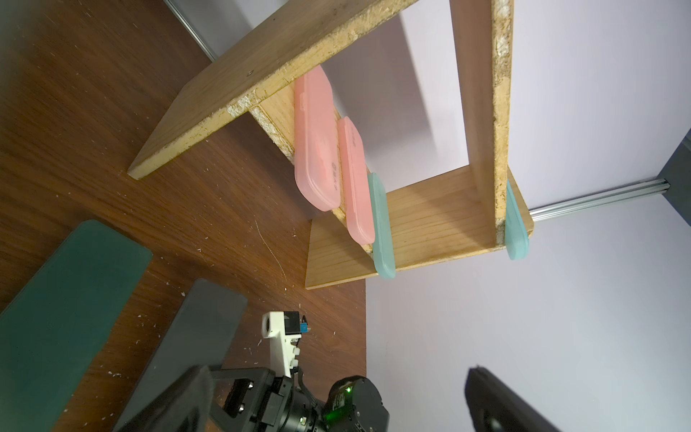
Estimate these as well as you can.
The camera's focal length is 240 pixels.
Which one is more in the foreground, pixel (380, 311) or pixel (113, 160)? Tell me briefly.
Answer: pixel (113, 160)
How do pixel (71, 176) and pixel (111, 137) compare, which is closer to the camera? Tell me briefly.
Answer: Looks like pixel (71, 176).
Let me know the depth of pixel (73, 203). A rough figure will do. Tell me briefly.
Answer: Roughly 26 cm from the viewpoint.
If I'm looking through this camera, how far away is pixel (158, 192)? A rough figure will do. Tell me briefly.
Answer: Estimated at 34 cm.
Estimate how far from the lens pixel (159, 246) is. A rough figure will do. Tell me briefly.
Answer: Approximately 33 cm.
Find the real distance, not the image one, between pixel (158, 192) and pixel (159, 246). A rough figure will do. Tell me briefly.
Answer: About 7 cm.
